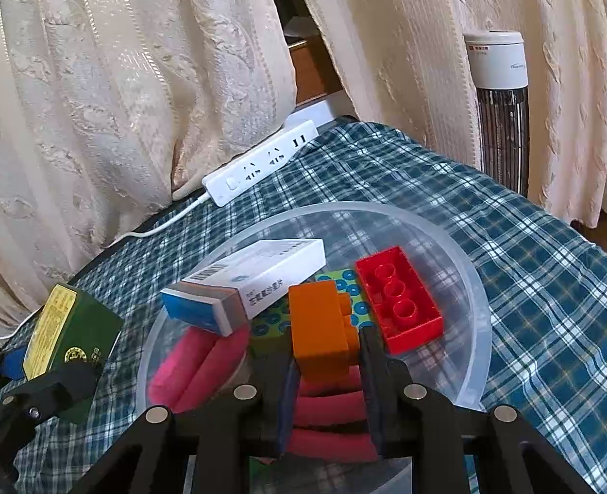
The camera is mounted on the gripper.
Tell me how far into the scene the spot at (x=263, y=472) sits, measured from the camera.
Roughly 5.1 in.
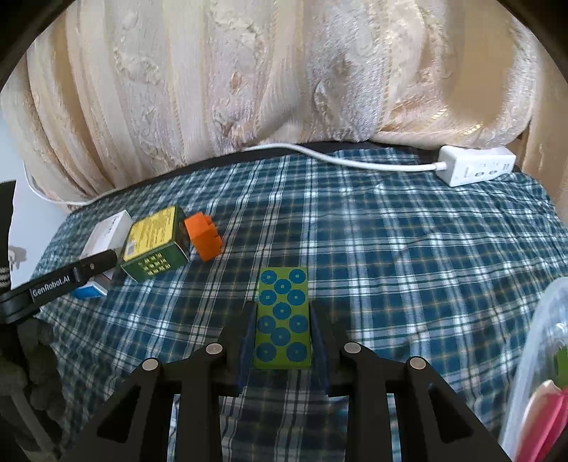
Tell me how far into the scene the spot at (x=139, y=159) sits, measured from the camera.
Roughly 13.4 in.
